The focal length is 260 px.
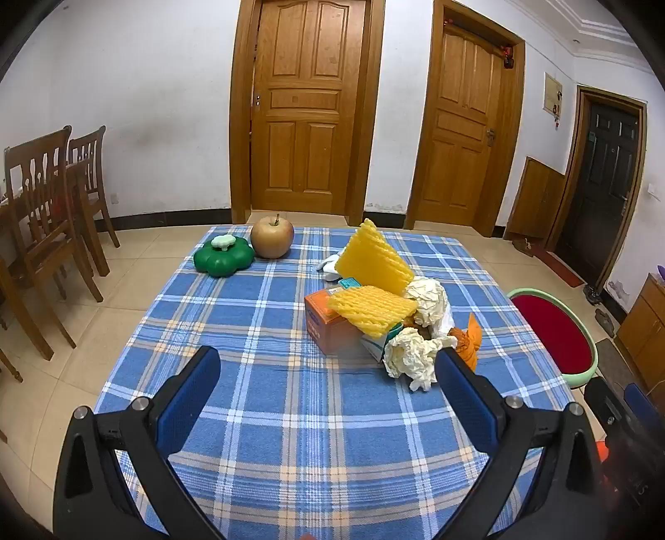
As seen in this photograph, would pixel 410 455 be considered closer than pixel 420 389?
Yes

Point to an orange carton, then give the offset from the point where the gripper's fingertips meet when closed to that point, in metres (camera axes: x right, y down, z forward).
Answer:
(328,328), offset (0.000, 0.015, 0.101)

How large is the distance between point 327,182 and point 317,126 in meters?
0.464

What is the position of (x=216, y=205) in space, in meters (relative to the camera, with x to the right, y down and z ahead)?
(-0.837, -0.510, 1.719)

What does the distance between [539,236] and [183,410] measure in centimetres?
316.6

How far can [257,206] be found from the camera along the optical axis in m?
2.033

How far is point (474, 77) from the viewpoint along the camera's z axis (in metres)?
1.420

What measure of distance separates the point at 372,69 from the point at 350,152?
0.681 meters

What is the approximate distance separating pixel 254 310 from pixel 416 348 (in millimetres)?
190

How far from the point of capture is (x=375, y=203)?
1.854 meters

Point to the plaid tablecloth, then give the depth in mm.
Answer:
(266, 416), 187 mm

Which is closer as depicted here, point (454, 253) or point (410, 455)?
point (410, 455)

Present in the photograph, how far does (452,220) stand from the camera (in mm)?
2200

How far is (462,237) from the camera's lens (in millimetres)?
2003

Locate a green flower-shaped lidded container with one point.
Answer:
[223, 258]

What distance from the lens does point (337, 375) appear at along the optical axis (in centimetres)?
23.1

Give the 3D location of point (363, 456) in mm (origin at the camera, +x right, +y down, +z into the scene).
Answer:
(27, 143, 163)

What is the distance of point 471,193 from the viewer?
81.53 inches

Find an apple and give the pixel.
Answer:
[272,237]

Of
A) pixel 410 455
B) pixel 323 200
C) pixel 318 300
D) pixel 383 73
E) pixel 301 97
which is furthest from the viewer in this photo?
pixel 323 200

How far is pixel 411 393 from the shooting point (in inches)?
8.48
